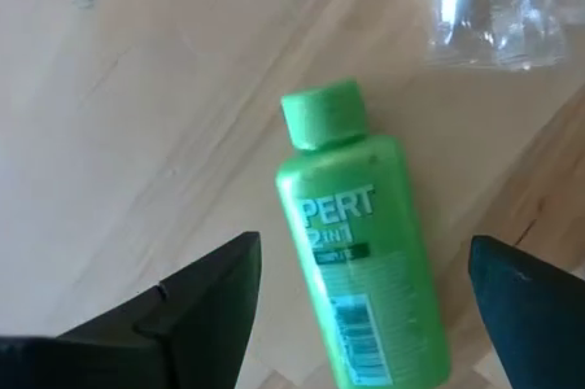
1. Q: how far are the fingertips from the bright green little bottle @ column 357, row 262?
About 5 mm straight-line.
